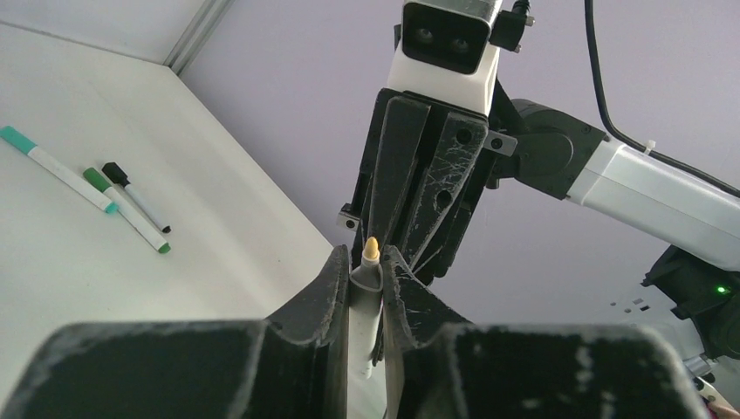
the green cap at (91, 174) left or right of hand:
Left
the green cap at (91, 174) depth along approach from fingertips:
0.204 m
